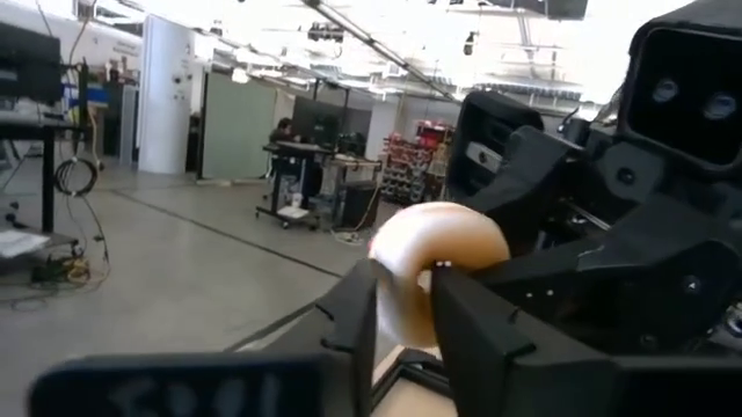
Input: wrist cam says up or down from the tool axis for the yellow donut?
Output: up
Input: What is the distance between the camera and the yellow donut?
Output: about 11 cm
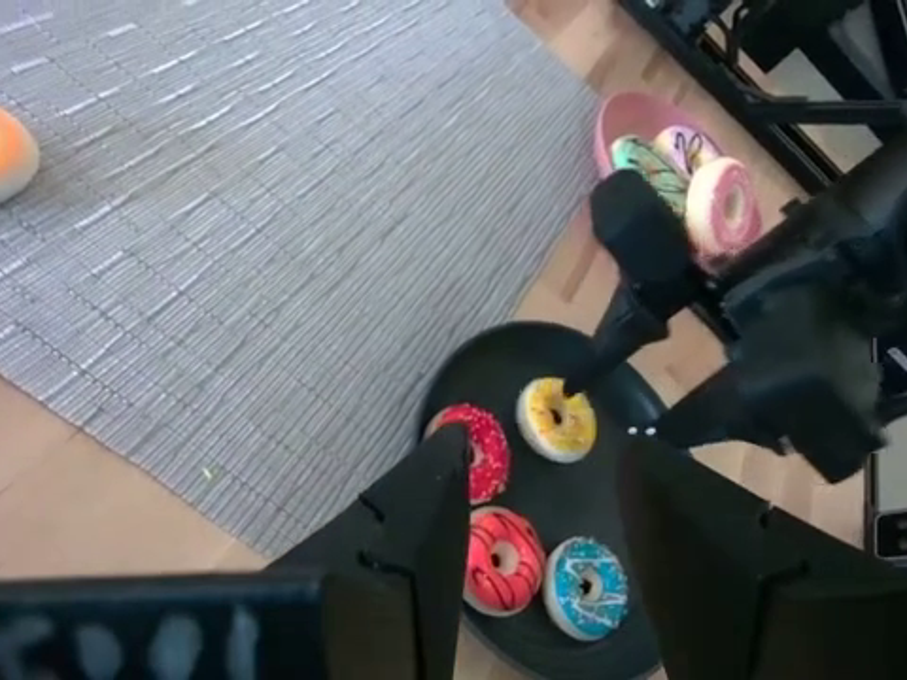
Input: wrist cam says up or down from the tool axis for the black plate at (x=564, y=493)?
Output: down
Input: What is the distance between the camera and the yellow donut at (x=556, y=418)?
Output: about 36 cm
